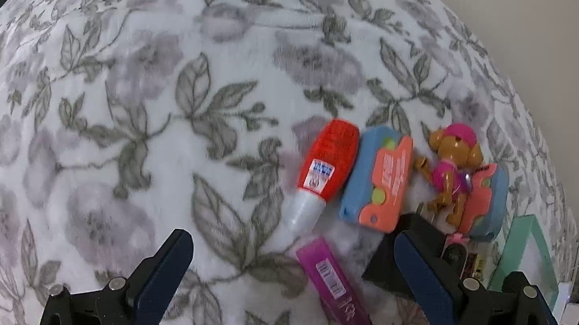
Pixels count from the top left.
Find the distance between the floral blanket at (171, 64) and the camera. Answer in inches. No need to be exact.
~6 inches

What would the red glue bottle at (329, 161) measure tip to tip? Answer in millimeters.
~74 millimeters

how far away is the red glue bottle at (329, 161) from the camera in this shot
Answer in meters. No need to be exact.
~0.14 meters

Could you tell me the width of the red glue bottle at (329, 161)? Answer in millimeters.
~26 millimeters

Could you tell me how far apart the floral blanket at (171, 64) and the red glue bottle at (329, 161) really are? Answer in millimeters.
~131 millimeters

